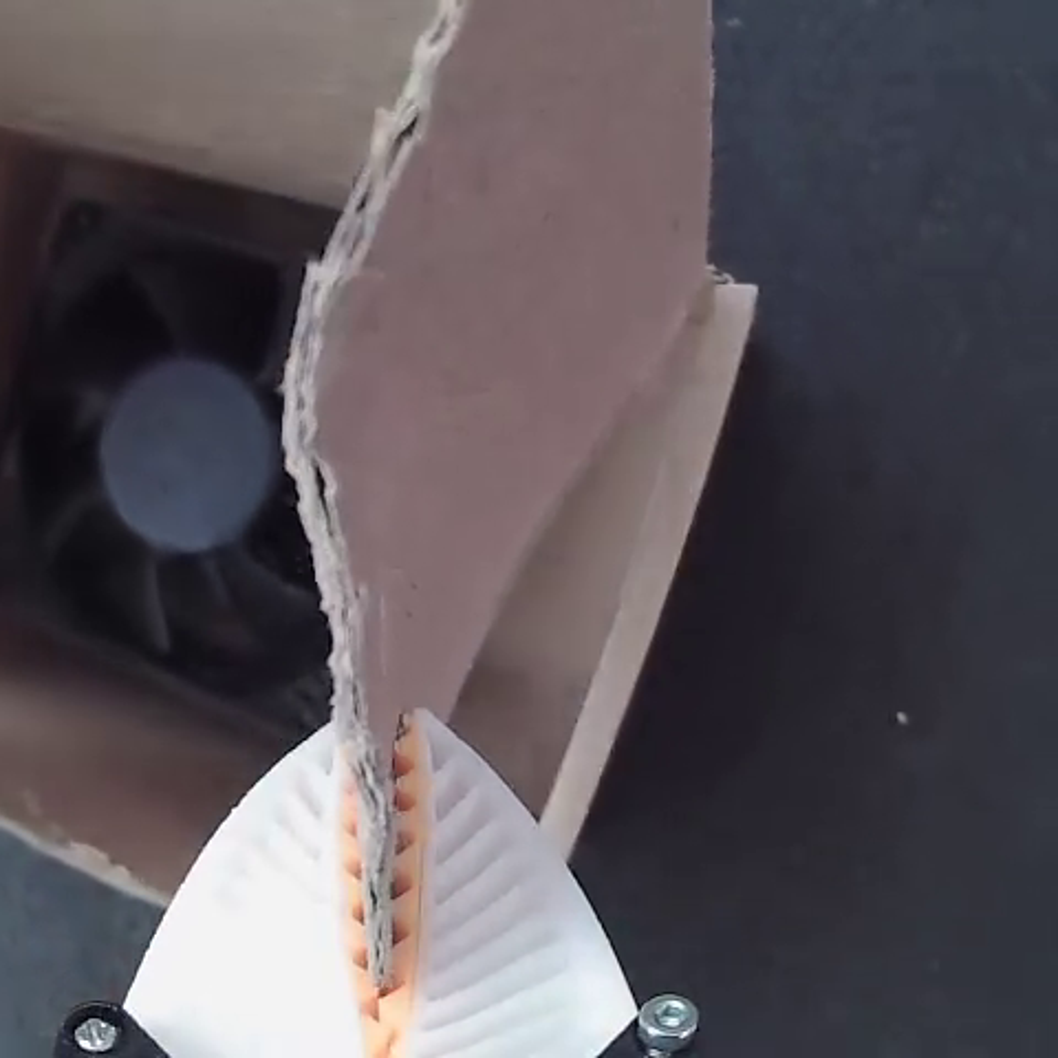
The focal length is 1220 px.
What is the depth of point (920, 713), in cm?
24.1
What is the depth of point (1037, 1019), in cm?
23.5
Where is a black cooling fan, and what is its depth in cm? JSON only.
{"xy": [168, 545], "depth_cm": 25.4}
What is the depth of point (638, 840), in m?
0.263
